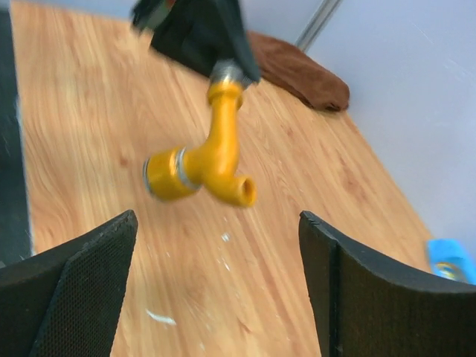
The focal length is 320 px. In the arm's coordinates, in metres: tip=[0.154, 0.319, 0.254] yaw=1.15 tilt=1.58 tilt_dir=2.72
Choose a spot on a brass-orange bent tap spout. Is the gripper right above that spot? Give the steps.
Brass-orange bent tap spout: pixel (180, 170)
Going straight down, the gripper lands at: (120, 339)
Offset right in the image ≈ -0.012 m (measured parallel to the ground, though from here the point appears right of the landing spot)
Offset up in the image ≈ 0.060 m
Image right, in the arm's axes = (cos(yaw), sin(yaw)) = (cos(1.15), sin(1.15)) = (0.408, 0.913)
Image up, in the arm's axes = (-sin(yaw), cos(yaw)) = (-0.913, 0.408)
Move = offset right × image right + offset up × image up = -0.012 × (0.408, 0.913) + 0.060 × (-0.913, 0.408) = (-0.060, 0.014) m
Goal = tip + move = (0.154, 0.319) + (-0.060, 0.014) = (0.094, 0.333) m
Distance to move = √((-0.060)² + 0.014²) = 0.062 m
Lined up (within 0.02 m)? 0.062 ≥ 0.02, so no
